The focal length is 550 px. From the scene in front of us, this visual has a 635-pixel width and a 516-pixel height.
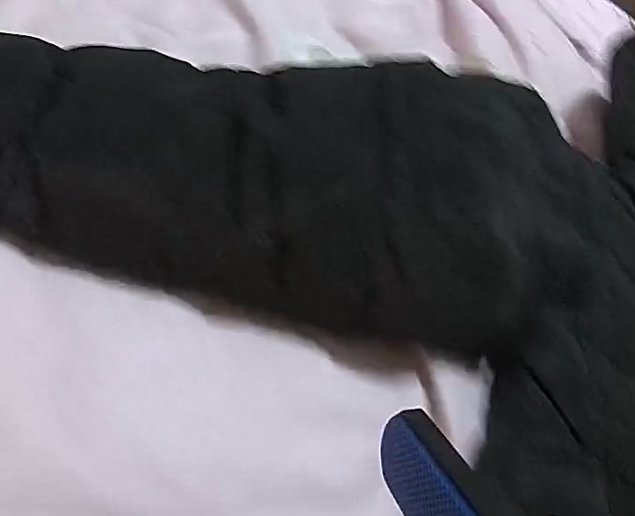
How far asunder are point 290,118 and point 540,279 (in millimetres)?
155

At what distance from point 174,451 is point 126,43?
0.780ft

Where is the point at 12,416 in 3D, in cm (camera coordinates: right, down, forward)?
(-10.6, 5.8, 17.0)

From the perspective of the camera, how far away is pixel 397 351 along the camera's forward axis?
26.5cm

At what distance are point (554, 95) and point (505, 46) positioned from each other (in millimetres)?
70

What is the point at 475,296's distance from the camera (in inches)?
10.15

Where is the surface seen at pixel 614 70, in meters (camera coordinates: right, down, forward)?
(0.284, -0.161, 0.436)

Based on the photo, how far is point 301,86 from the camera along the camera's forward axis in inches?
11.13

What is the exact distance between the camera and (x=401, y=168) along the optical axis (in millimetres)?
267

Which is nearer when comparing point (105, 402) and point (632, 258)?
point (105, 402)

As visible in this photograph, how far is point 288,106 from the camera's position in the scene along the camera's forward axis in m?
0.27

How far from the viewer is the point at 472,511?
8.6 cm

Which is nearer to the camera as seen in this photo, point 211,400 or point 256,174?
point 211,400

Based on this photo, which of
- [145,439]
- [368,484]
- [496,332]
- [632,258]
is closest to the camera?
[145,439]

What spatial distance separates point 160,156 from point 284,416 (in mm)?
126

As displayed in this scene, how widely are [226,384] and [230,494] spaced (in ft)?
0.15

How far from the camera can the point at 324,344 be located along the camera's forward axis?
0.25m

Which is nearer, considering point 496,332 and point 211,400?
point 211,400

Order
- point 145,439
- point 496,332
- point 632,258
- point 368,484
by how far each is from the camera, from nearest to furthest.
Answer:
point 145,439
point 368,484
point 496,332
point 632,258

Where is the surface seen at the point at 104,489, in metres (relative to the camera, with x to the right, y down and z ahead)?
(-0.071, 0.083, 0.172)

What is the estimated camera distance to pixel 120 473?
178mm

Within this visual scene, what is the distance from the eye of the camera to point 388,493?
222 mm

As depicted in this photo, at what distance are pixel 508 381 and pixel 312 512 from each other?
4.81 inches
